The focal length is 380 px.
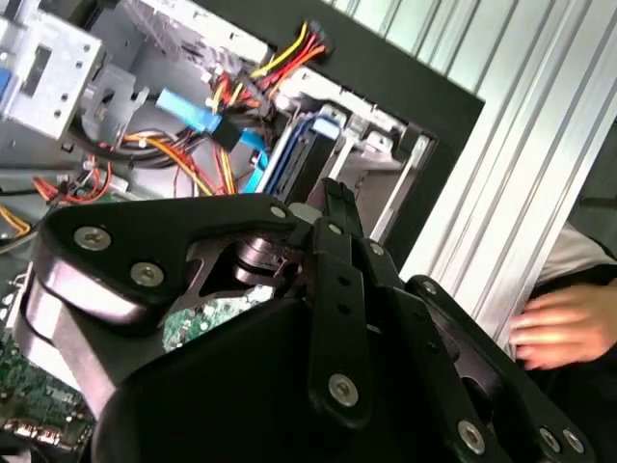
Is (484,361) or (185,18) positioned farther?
(185,18)

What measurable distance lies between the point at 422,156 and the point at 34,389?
420mm

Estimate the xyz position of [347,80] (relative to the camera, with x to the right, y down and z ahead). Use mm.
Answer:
(24, -88, 224)

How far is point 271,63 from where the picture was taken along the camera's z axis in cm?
21.2

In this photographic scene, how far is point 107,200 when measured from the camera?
1.193 ft

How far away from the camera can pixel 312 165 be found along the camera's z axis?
248mm

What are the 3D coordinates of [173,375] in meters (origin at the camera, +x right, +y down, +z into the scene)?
(-0.021, 0.023, 0.060)

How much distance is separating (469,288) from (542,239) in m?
0.109

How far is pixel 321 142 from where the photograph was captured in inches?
9.72

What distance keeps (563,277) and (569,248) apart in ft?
0.140

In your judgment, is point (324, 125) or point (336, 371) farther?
point (324, 125)

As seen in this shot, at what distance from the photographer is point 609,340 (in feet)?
1.374

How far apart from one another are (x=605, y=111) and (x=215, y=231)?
53.8 centimetres

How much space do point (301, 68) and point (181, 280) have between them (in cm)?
18.3

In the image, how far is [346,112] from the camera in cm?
24.6

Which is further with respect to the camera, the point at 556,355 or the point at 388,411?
the point at 556,355

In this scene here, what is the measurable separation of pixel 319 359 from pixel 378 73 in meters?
0.200

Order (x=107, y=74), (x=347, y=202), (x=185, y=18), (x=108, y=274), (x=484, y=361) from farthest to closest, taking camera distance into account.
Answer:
(x=107, y=74)
(x=185, y=18)
(x=347, y=202)
(x=484, y=361)
(x=108, y=274)

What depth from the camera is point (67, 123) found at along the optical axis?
216mm

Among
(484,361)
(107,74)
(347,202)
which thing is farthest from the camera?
(107,74)

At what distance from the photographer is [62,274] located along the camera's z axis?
0.219 feet

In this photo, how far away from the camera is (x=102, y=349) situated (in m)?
0.066

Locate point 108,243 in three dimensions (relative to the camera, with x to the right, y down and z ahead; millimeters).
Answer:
(-38, 3, 73)
